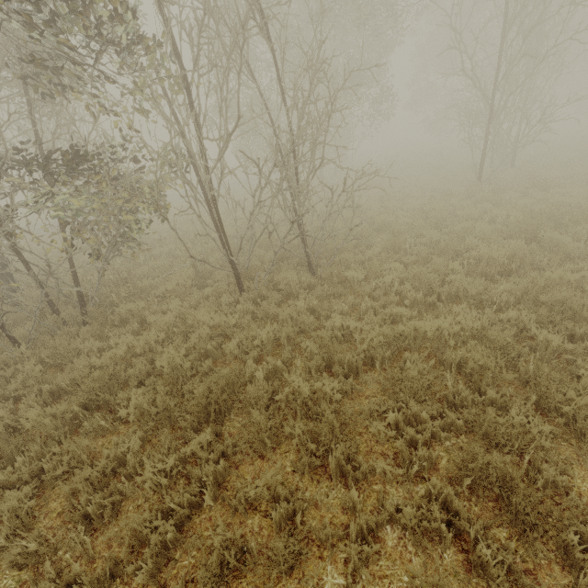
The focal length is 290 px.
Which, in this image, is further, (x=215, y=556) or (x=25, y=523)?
(x=25, y=523)

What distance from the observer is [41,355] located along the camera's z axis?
19.7 ft

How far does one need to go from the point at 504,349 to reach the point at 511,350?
0.08 m

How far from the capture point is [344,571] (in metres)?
2.68

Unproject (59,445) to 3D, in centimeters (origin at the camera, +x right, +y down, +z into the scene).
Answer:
(-351, 226, 440)

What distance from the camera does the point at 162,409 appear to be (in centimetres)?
421

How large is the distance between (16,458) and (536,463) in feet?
20.3

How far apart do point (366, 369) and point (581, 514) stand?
2.71 meters

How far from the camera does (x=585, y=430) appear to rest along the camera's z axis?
3254mm

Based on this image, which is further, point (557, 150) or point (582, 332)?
point (557, 150)

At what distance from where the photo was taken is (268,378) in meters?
4.88

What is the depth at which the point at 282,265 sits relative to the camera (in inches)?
310

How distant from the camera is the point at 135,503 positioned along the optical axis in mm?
3482

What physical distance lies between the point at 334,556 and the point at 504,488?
5.96 ft

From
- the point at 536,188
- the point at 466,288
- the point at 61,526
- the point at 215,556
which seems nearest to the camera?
the point at 215,556

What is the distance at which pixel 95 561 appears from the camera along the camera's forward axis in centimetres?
303

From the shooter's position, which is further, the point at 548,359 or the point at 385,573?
the point at 548,359

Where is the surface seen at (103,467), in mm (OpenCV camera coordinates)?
(-2410, 2189, 3717)

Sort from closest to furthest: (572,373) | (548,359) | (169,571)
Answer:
(169,571) < (572,373) < (548,359)

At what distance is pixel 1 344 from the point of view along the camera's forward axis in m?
5.55

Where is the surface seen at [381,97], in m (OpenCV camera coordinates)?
(5.54, -12.40, 18.58)

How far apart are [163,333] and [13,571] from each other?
3.46m

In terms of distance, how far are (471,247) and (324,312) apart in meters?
4.42
